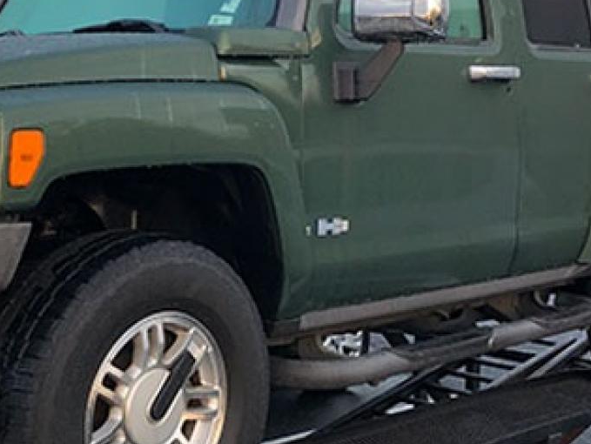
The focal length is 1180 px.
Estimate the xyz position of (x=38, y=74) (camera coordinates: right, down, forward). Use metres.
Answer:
(-0.62, -0.36, 2.80)

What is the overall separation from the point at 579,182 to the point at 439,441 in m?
1.14

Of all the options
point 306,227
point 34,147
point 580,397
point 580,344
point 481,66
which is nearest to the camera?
point 34,147

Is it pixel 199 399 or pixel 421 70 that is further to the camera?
pixel 421 70

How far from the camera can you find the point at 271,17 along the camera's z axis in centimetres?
348

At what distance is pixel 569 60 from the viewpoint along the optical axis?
4.52 metres

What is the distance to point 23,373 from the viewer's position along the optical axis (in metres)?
2.66

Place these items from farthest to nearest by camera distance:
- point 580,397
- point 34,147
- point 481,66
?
1. point 580,397
2. point 481,66
3. point 34,147

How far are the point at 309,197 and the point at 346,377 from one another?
1.93ft

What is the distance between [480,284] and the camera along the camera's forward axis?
4.22 metres

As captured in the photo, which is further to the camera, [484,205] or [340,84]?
[484,205]

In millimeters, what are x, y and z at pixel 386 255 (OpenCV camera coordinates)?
(278, 103, 3726)

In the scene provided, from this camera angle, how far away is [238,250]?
3.46 meters

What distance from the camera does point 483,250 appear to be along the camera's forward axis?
4131mm

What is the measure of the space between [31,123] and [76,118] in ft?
0.45

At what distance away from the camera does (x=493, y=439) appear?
4.18 m

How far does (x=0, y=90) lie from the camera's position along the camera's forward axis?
8.90 feet

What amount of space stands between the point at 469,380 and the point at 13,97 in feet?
13.2

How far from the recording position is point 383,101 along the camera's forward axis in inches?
143

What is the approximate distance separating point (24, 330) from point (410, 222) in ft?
4.89

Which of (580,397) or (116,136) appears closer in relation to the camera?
(116,136)

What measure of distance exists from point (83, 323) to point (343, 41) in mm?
1296

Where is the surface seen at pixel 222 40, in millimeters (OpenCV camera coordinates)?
(-200, -499, 3230)
